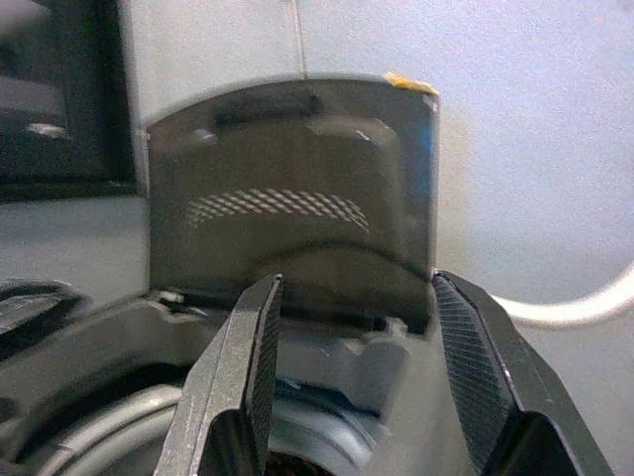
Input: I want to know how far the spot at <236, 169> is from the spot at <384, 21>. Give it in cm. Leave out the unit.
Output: 29.9
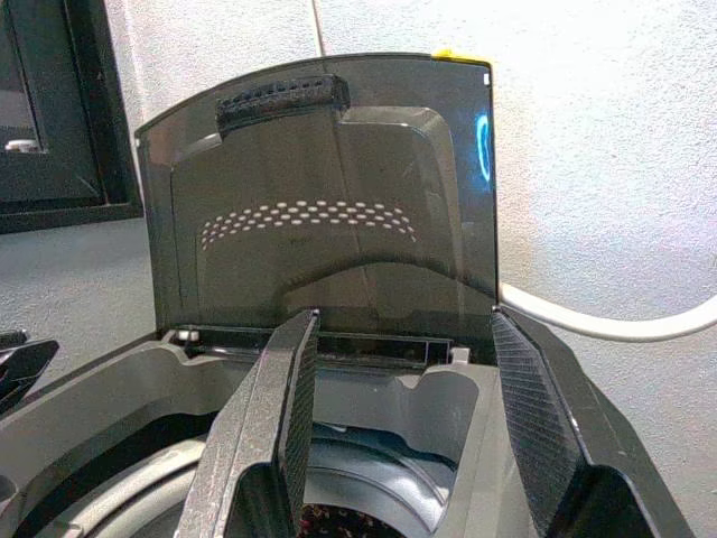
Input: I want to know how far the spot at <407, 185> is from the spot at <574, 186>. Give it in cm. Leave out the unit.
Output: 21.3
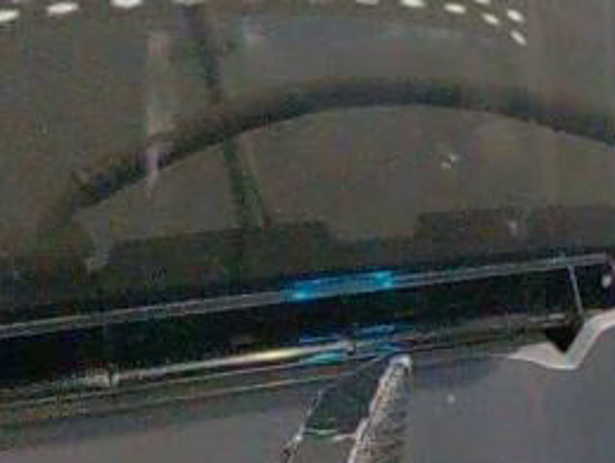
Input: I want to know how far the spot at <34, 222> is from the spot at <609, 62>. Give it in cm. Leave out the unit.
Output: 24.0
